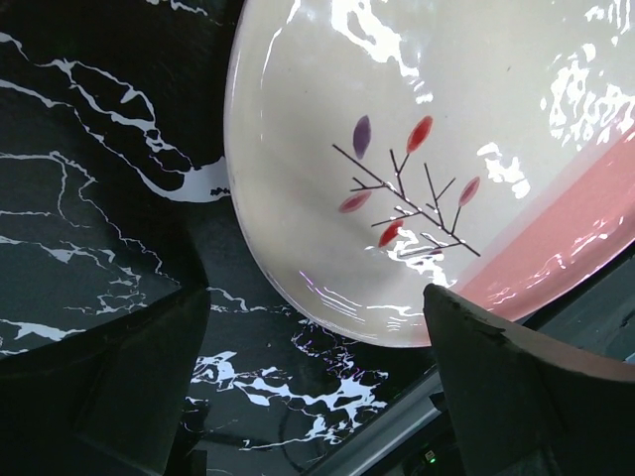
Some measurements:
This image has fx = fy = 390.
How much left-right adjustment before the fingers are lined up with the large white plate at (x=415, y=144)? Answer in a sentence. The off-center distance of the large white plate at (x=415, y=144) from the gripper centerline is 35 mm to the right.
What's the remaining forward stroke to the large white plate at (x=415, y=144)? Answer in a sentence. The gripper's remaining advance to be level with the large white plate at (x=415, y=144) is 30 mm.
